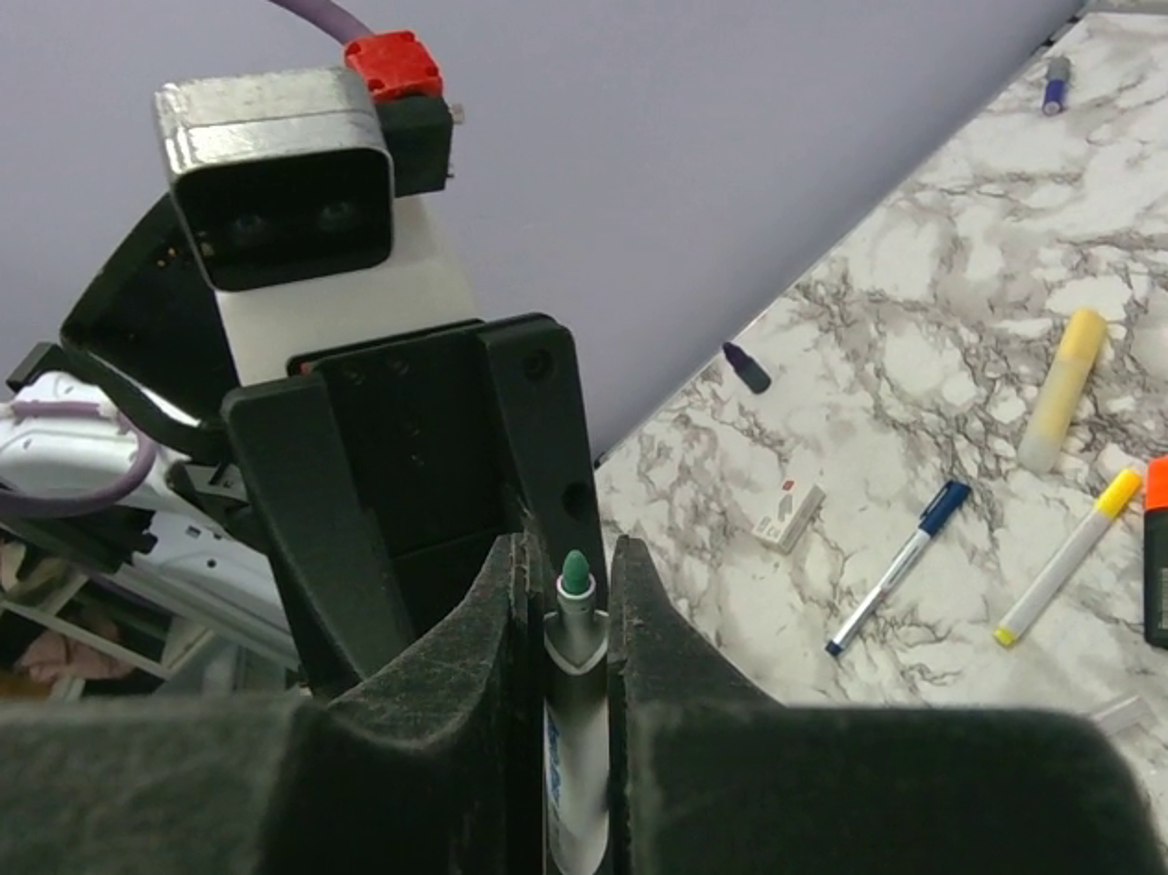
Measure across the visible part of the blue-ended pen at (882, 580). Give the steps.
Physical size ≈ 13.9 cm
Endpoints: (826, 651), (961, 484)
Apparent size = sqrt((961 - 826)^2 + (651 - 484)^2) = 215 px
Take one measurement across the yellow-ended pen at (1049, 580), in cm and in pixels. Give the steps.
Physical size ≈ 12.4 cm
Endpoints: (1000, 643), (1136, 472)
Apparent size = sqrt((1136 - 1000)^2 + (643 - 472)^2) = 218 px
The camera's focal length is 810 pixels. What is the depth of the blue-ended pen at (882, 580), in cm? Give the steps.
Distance from the camera = focal length * physical size / apparent size = 810 * 13.9 / 215 = 52.4 cm
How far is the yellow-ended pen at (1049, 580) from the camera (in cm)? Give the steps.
Distance from the camera = focal length * physical size / apparent size = 810 * 12.4 / 218 = 46.1 cm
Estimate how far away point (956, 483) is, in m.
0.524
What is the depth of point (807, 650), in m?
0.535
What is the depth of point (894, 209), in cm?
74.6
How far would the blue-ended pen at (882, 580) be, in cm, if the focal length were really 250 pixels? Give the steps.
Distance from the camera = focal length * physical size / apparent size = 250 * 13.9 / 215 = 16.2 cm
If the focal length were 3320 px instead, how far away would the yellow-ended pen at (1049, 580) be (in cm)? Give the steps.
Distance from the camera = focal length * physical size / apparent size = 3320 * 12.4 / 218 = 188.8 cm
